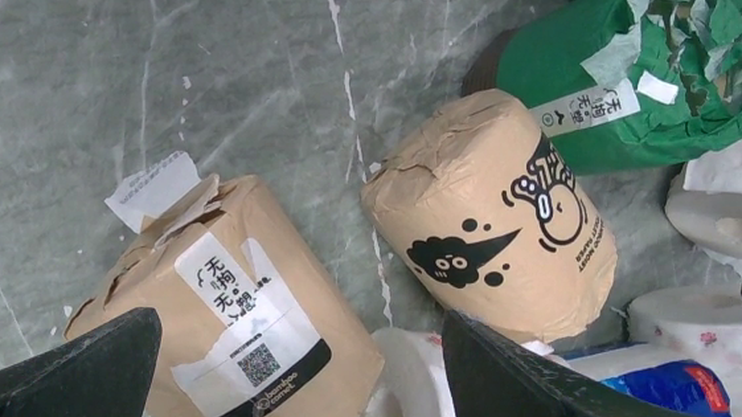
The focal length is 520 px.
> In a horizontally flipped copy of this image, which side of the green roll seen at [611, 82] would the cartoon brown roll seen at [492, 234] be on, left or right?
right
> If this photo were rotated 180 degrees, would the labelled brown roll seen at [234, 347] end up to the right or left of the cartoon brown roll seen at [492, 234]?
right
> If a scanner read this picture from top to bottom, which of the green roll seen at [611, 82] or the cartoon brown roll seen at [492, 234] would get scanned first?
the green roll
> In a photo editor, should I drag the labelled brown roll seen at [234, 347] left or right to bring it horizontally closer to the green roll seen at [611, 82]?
right
